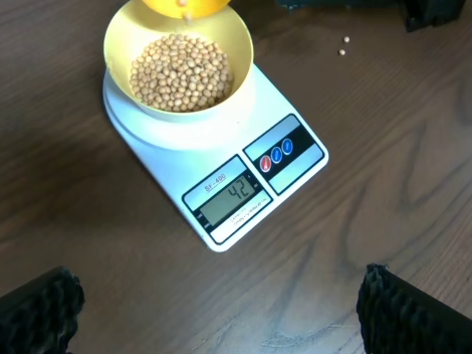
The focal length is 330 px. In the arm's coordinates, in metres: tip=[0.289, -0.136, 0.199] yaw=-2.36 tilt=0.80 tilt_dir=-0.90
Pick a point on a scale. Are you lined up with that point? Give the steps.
Scale: at (221, 183)
Where the gripper would land, going straight down: (194, 287)
Error right in the picture ≈ 0.019 m
Error up in the picture ≈ 0.089 m
Picture right, in the arm's axes = (cos(yaw), sin(yaw)) = (cos(-2.36), sin(-2.36)) = (-0.710, -0.704)
Picture up, in the arm's axes = (-sin(yaw), cos(yaw)) = (0.704, -0.710)
Move = error right × picture right + error up × picture up = 0.019 × (-0.710, -0.704) + 0.089 × (0.704, -0.710) = (0.049, -0.077) m
Target = tip + move = (0.289, -0.136) + (0.049, -0.077) = (0.338, -0.213) m
Distance to move = √(0.049² + (-0.077)²) = 0.091 m
Lined up (within 0.02 m)? 0.091 ≥ 0.02, so no
